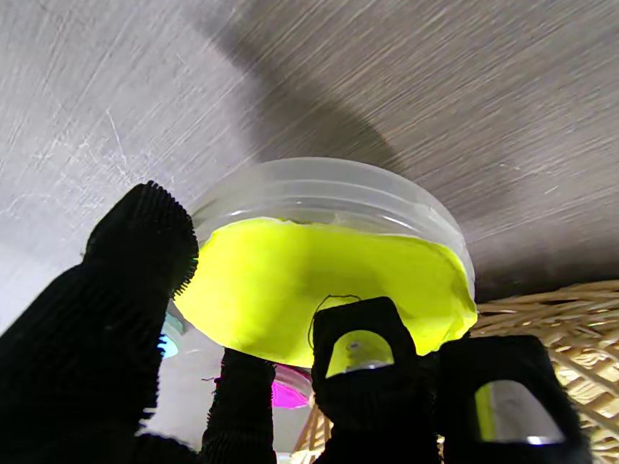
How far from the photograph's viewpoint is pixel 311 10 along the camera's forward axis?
0.349 ft

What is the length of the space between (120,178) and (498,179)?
155 millimetres

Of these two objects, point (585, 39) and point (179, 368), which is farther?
point (179, 368)

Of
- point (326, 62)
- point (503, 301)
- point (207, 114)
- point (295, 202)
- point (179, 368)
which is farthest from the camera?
point (179, 368)

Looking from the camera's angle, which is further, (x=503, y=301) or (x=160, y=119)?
(x=503, y=301)

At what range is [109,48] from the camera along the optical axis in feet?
0.417

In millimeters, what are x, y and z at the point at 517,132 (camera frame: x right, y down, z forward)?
(64, -31, 122)

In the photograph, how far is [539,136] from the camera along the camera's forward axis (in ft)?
0.398

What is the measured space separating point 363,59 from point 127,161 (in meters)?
0.107

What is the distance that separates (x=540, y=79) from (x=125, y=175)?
15.9 cm

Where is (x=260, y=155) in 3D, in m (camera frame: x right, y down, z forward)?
(-0.018, -0.028, 0.152)

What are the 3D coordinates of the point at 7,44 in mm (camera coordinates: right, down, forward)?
(-97, -60, 133)

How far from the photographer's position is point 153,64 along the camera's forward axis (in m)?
0.129

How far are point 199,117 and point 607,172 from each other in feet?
0.452

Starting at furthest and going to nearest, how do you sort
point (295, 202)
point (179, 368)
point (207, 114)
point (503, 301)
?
point (179, 368) → point (503, 301) → point (207, 114) → point (295, 202)

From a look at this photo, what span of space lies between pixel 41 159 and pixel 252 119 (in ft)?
0.344

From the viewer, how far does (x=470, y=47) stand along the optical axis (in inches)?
4.13

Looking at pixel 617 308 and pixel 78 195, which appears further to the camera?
pixel 78 195

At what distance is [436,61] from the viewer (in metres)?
0.110

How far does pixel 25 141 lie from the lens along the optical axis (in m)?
0.171

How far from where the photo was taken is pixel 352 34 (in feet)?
0.358

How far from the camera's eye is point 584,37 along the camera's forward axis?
0.320ft

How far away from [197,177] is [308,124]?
5.8 cm
